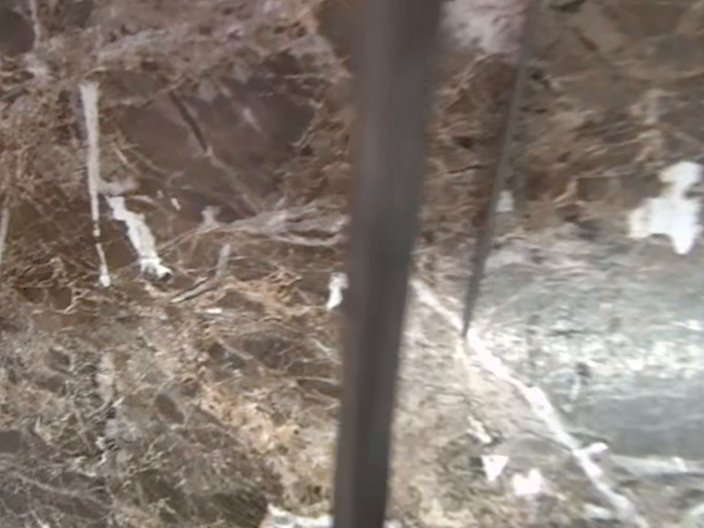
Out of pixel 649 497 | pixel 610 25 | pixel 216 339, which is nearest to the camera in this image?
pixel 610 25

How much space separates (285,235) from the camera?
0.162 metres

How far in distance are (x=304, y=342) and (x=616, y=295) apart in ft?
0.266

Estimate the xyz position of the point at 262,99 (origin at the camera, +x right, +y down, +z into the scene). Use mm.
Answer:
(-23, -38, 152)

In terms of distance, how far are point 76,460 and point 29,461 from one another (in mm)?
20

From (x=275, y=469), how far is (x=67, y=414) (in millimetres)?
74

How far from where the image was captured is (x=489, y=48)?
0.134 metres

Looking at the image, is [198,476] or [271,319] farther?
[198,476]

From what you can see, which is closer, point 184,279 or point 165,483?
point 184,279

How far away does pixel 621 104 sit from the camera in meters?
0.131

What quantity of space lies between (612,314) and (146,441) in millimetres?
144

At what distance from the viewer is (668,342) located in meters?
0.144

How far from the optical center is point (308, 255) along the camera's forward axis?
16.2cm

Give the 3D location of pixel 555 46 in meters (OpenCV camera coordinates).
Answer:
(0.043, -0.044, 0.131)

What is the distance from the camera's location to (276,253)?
164mm

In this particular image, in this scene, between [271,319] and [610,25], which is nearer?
[610,25]

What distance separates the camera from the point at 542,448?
0.161 meters

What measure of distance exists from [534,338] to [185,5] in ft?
0.380

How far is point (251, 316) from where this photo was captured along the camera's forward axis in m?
0.173

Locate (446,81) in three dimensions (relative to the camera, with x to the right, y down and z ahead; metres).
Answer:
(0.021, -0.039, 0.139)

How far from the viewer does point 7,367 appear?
0.205 metres

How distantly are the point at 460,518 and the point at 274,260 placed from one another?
0.086 metres

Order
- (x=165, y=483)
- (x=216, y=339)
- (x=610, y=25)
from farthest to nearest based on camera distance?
(x=165, y=483), (x=216, y=339), (x=610, y=25)
